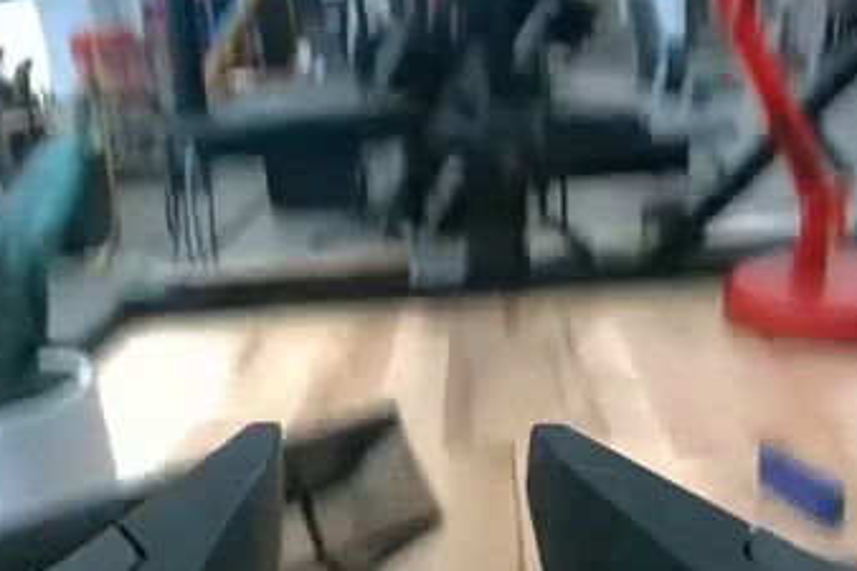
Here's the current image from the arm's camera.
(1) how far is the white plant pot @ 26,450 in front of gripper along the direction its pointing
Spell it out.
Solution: Two hundred ninety-three millimetres.
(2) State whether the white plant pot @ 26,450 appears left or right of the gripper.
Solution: Left.
